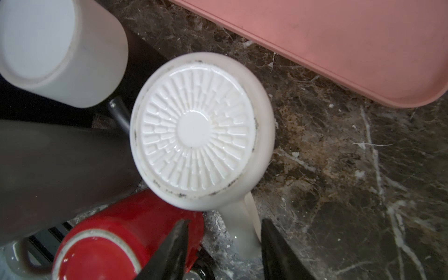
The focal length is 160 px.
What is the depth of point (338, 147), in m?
0.156
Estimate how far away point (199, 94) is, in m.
0.090
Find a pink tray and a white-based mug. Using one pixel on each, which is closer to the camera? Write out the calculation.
Pink tray: pixel (377, 45), depth ≈ 15.2 cm
White-based mug: pixel (203, 133), depth ≈ 8.9 cm
Comparison: 8.9 < 15.2
Closer to the camera: white-based mug
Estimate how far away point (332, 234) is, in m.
0.154
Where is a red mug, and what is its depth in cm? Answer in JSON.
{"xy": [109, 246], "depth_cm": 9.6}
